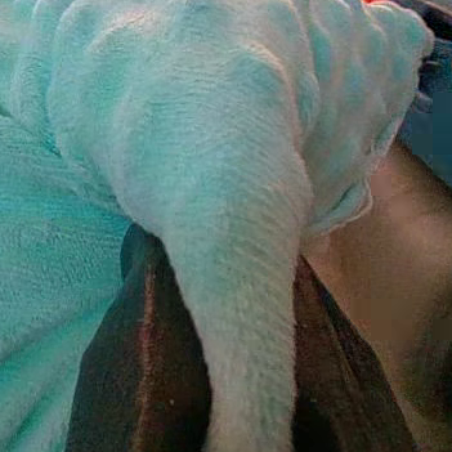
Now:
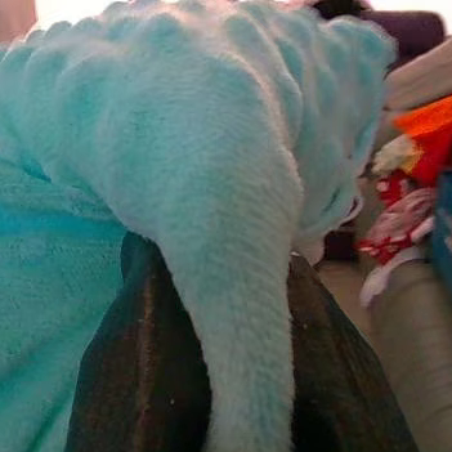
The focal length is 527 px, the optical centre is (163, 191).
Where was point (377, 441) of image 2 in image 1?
on the gripper
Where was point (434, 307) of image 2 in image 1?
hidden
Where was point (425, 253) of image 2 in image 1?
hidden
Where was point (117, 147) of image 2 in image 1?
moved
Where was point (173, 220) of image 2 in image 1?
moved
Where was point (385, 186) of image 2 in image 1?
hidden
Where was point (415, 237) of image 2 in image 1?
hidden
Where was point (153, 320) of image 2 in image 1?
on the gripper
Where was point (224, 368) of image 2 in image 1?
moved
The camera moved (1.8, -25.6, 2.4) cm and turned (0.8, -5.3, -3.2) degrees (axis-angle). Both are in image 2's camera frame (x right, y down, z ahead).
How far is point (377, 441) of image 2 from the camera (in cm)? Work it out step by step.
Same point in image 1: it moves with the camera, so can't triangulate
Estimated depth ≈ 5.6 cm
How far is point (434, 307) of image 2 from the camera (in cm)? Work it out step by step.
Same point in image 1: hidden, so can't triangulate
Estimated depth ≈ 90.9 cm
